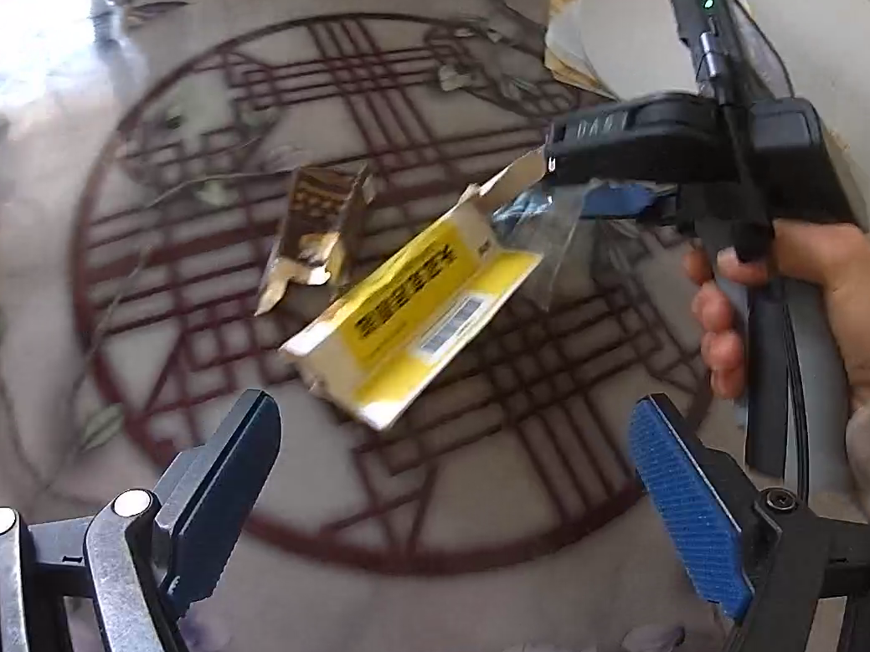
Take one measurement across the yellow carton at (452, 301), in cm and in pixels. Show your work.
True span ≈ 5.0 cm
Opposite edges: (405, 246), (478, 332)
Span in pixels = √((478 − 405)² + (332 − 246)²) = 113 px
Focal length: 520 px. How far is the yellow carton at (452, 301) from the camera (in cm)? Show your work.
Distance = focal length × true span ÷ span in pixels = 520 × 5.0 ÷ 113 = 23.0 cm
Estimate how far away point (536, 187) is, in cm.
28.2
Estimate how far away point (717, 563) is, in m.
0.066
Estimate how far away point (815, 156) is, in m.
0.134
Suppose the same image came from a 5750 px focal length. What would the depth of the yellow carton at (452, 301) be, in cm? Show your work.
Distance = focal length × true span ÷ span in pixels = 5750 × 5.0 ÷ 113 = 254.4 cm
